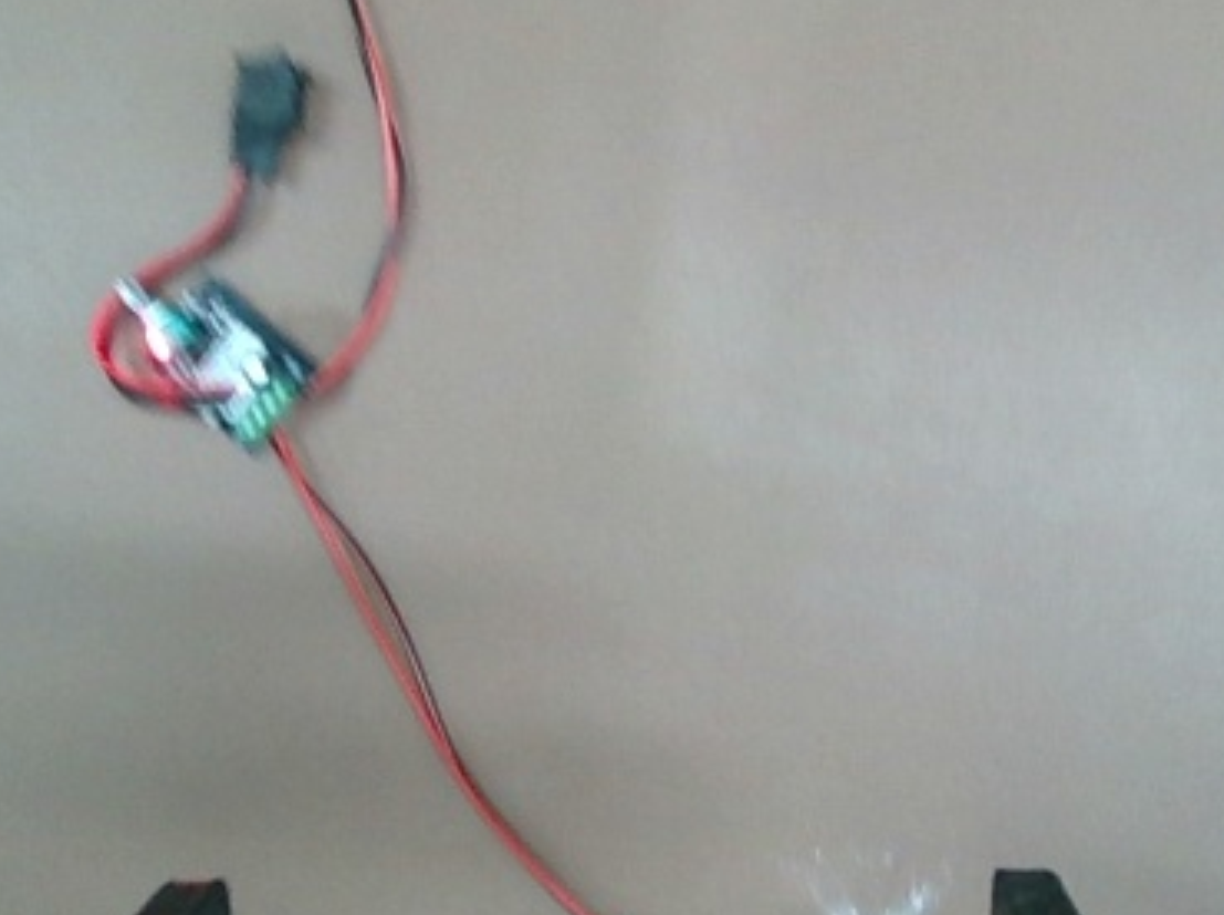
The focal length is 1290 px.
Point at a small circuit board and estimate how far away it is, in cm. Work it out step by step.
Location: (243, 372)
Edge pixels: (166, 299), (284, 416)
Span in the image = sqrt((284 - 166)**2 + (416 - 299)**2) = 166 px
True span ~ 5.3 cm
Depth = focal length * true span / span in the image = 1290 * 5.3 / 166 = 41.2 cm
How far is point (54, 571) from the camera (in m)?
0.41
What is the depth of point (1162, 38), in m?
0.43
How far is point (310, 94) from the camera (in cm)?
41.8
